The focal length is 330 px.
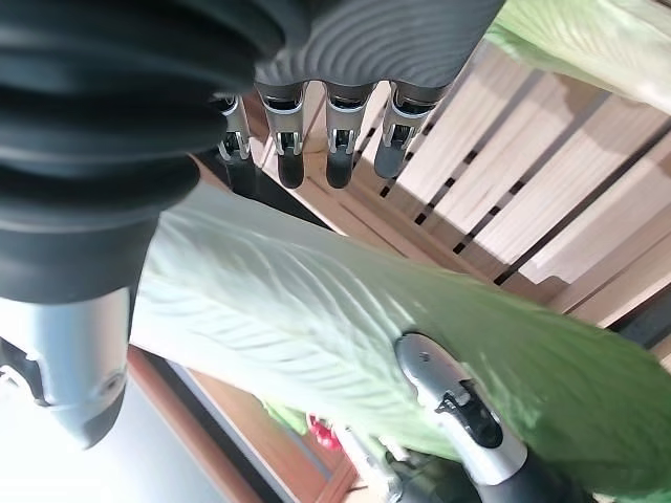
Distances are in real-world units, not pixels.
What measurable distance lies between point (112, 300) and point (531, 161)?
1.819 feet

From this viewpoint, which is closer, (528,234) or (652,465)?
(652,465)

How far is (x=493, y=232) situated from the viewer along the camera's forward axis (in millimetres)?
529

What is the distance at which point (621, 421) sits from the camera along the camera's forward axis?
0.150 meters

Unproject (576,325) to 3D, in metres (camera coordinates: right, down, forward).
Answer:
(0.127, 0.029, 0.164)

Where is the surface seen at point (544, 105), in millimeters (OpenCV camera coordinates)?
(301, -216, 444)

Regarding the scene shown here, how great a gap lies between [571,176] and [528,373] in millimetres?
426

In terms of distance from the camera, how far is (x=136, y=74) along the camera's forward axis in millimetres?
44

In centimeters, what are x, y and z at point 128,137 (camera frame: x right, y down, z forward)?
(-2.7, -1.8, 4.7)

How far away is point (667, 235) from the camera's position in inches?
15.77

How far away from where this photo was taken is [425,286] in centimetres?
13.5

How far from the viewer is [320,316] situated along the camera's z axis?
118 millimetres

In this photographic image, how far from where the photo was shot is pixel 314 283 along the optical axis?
0.120m

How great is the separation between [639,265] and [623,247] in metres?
0.045

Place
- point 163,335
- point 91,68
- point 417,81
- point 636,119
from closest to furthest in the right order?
point 91,68
point 417,81
point 163,335
point 636,119

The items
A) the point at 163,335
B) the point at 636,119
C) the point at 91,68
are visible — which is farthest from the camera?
the point at 636,119

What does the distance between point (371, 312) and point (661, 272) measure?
407mm

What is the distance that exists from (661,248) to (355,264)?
18.62 inches

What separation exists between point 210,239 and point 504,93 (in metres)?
0.518

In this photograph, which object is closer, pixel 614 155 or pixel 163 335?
pixel 163 335

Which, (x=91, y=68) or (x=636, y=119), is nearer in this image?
(x=91, y=68)

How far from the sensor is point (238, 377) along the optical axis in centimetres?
12.8

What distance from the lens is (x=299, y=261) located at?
0.397 ft
